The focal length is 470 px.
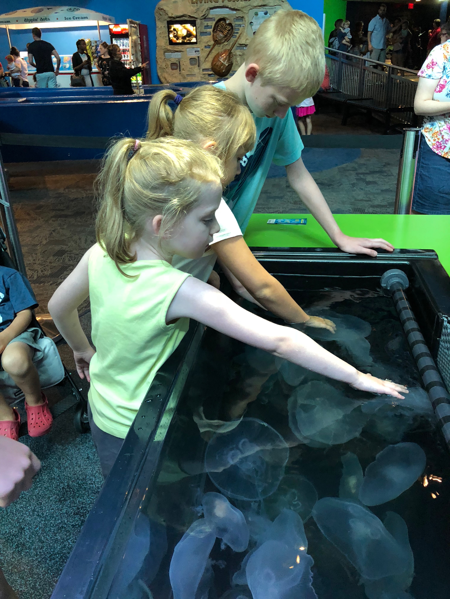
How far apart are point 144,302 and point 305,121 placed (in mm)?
5901

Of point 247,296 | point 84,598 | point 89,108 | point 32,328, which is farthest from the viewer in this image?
point 89,108

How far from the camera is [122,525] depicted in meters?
0.69

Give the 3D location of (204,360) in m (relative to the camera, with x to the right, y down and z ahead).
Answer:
(-0.05, 0.15, 1.17)

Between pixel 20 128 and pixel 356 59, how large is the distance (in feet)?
16.4

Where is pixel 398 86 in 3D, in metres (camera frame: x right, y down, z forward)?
(2.36, -2.91, 6.45)

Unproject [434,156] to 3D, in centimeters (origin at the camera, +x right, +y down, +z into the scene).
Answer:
(93, -64, 211)

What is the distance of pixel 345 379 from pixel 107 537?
54 cm

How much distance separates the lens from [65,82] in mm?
8711

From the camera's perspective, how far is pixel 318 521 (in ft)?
3.03

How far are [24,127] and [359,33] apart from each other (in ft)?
19.5

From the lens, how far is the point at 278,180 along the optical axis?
212 inches

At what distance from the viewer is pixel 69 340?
4.05ft

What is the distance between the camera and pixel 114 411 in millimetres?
1022

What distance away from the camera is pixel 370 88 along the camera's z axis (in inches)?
278

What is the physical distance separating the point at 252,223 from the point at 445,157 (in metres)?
0.92

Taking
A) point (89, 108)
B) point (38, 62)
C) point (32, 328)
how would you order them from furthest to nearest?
point (38, 62)
point (89, 108)
point (32, 328)

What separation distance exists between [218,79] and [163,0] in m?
1.80

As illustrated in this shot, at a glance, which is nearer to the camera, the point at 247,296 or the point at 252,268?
the point at 252,268

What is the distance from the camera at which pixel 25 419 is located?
6.42 feet

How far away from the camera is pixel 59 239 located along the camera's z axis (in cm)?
391

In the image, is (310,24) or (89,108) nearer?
(310,24)

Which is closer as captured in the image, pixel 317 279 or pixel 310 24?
pixel 310 24
